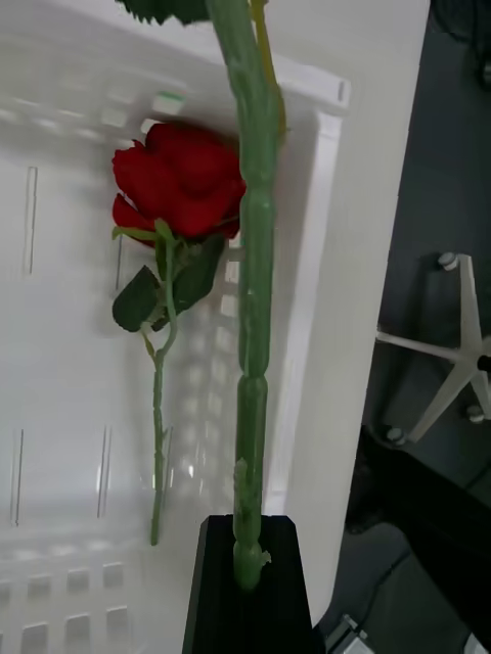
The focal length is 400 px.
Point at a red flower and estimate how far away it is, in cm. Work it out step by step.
Location: (179, 189)
Edge pixels: (170, 228), (187, 124)
Size in the image = sqrt((187 - 170)^2 + (228 - 124)^2) = 105 px
Physical size ≈ 6.2 cm
Distance = focal length * physical size / size in the image = 400 * 6.2 / 105 = 23.6 cm
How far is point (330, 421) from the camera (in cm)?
39.9
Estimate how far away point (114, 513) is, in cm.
31.7
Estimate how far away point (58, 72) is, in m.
0.192
